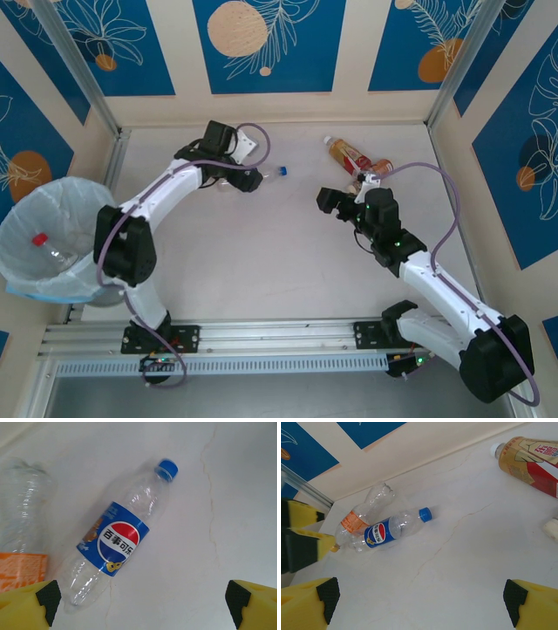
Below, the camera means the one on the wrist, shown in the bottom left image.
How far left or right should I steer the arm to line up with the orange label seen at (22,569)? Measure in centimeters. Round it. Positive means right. -14
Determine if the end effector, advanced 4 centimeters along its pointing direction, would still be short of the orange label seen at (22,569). Yes
